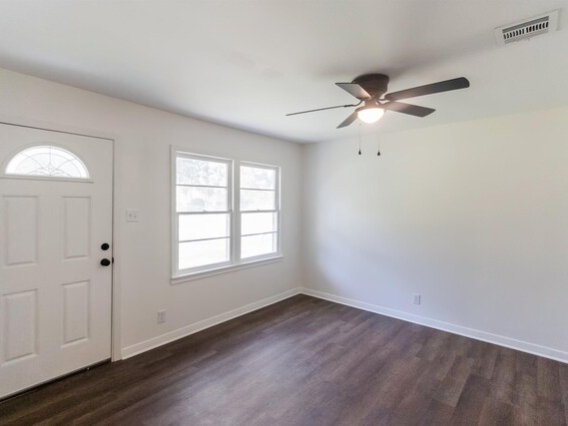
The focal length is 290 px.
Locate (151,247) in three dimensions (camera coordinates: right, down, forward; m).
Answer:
(-1.40, 0.37, 3.06)

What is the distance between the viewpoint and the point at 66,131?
2.47m

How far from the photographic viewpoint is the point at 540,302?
121 inches

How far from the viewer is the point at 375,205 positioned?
4185mm

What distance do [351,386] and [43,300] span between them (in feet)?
8.77

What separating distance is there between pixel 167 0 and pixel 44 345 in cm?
274

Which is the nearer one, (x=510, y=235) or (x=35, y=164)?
(x=35, y=164)

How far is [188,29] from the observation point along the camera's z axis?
167 centimetres

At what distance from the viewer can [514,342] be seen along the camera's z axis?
3200 millimetres

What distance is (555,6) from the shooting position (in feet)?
4.79

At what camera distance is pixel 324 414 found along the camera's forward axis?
2.14m

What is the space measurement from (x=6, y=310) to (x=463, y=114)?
457 cm

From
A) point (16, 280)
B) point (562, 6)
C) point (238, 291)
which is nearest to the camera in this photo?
point (562, 6)

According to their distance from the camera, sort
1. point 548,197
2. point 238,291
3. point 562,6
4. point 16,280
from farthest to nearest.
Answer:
point 238,291 > point 548,197 > point 16,280 > point 562,6

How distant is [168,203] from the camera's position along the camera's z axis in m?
3.20

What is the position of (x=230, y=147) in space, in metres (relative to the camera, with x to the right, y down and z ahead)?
(-0.71, -0.86, 3.81)

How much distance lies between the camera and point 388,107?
2.34m

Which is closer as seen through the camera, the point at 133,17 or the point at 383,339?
the point at 133,17

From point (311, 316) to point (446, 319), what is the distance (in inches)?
65.9

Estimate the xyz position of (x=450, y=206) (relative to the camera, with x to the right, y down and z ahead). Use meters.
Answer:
(2.04, -0.09, 3.59)

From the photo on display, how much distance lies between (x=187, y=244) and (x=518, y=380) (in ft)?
11.5

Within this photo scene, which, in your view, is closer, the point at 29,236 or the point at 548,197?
the point at 29,236

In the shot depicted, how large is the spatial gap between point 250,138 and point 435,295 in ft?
10.5
